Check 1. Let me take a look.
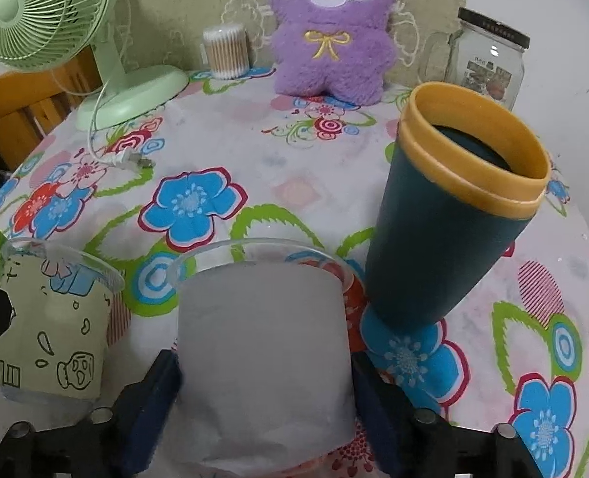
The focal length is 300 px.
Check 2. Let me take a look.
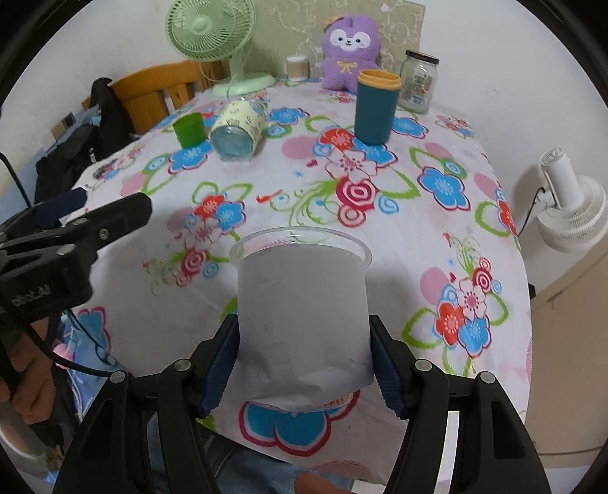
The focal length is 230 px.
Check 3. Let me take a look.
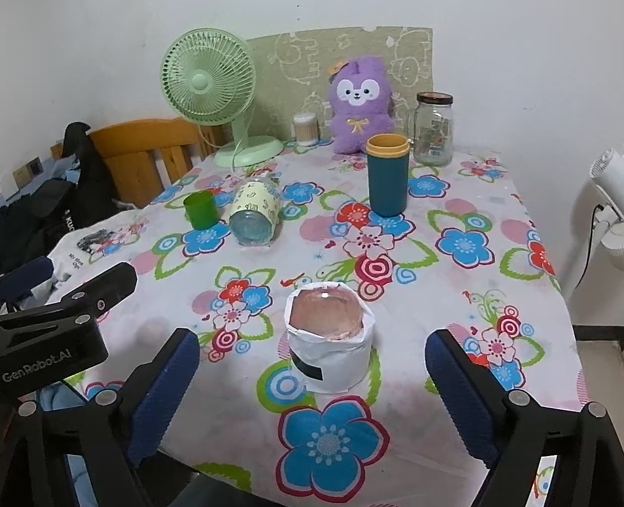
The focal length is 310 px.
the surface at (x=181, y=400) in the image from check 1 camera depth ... 8.7 centimeters.
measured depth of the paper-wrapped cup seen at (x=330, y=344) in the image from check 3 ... 20.4 centimeters.
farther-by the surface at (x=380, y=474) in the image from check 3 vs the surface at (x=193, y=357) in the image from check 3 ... 7.8 centimeters.
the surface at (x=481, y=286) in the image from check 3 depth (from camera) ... 31.1 centimeters.
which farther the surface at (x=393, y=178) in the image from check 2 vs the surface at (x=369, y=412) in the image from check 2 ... The surface at (x=393, y=178) in the image from check 2.
